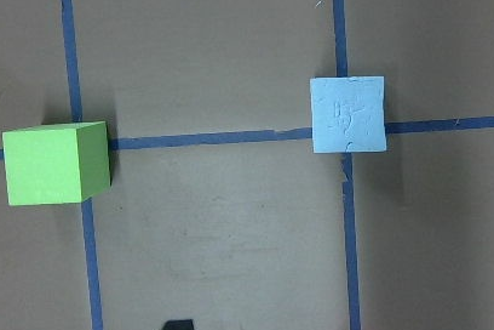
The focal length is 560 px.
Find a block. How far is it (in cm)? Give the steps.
Location: (56, 164)
Endpoints: (54, 126), (59, 203)
Size in pixels = √((59 - 54)² + (203 - 126)²) = 77 px
Real size ≈ 6.2 cm
Depth = focal length · real size / size in pixels = 560 · 6.2 / 77 = 45.1 cm
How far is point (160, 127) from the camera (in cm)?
50.5
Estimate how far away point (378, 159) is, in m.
0.51
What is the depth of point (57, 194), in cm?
45.1
